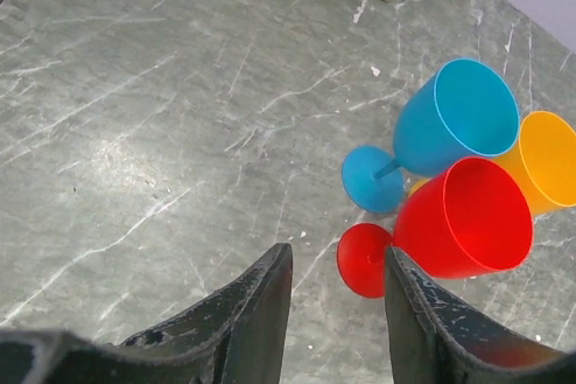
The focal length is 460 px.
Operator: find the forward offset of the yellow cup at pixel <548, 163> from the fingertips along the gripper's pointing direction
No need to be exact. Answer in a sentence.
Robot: Depth-wise, along the approach, the yellow cup at pixel <548, 163> lies in front of the fingers by 21 cm.
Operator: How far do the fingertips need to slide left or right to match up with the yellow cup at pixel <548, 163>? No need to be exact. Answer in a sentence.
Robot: The left-right offset of the yellow cup at pixel <548, 163> with respect to the end effector is 19 cm to the right.
